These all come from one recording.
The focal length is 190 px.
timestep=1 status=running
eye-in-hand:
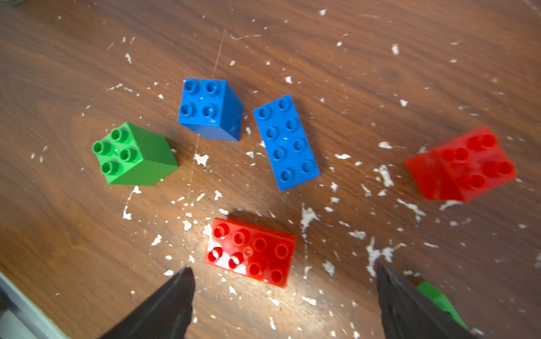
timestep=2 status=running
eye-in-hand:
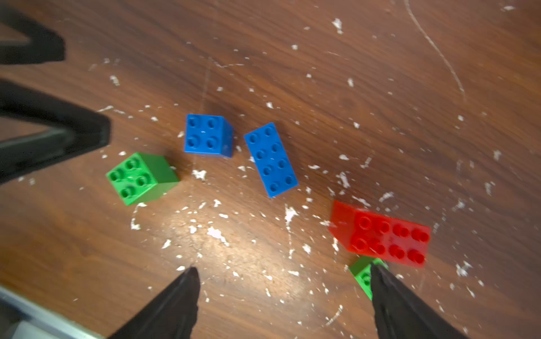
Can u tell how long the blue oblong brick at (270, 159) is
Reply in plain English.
Somewhere around 6.4 cm.
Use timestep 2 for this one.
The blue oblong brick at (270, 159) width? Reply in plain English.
3.2 cm wide.
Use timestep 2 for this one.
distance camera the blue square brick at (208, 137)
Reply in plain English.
The depth is 16.8 cm.
